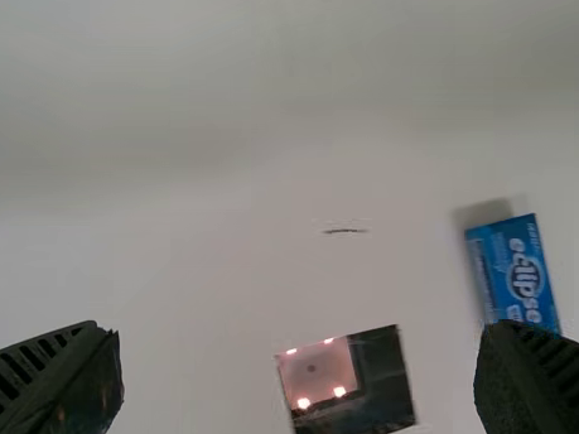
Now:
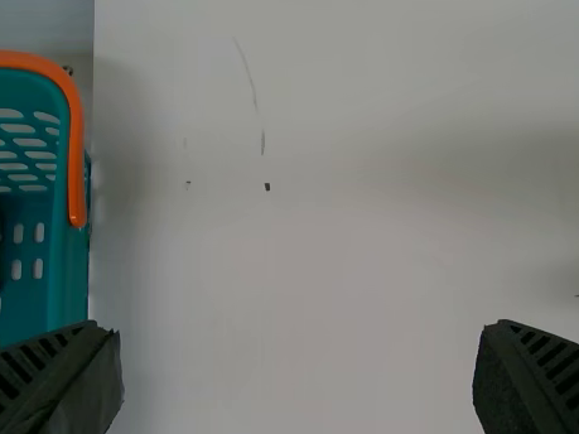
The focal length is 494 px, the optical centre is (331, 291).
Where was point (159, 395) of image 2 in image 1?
out of view
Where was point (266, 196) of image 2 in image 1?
out of view
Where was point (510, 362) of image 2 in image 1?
on the gripper
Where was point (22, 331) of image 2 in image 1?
out of view
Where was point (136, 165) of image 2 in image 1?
out of view
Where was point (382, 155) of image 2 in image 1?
out of view
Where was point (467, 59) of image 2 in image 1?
out of view
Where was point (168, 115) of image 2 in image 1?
out of view
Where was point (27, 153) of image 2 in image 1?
out of view
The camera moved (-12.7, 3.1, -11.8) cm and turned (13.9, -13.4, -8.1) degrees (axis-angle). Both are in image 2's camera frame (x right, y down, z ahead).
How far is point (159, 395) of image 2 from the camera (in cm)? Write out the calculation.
In image 1: out of view, so can't triangulate
Depth by eye: about 33.6 cm
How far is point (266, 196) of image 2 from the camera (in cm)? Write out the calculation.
In image 1: out of view, so can't triangulate
Depth by eye: about 36.8 cm
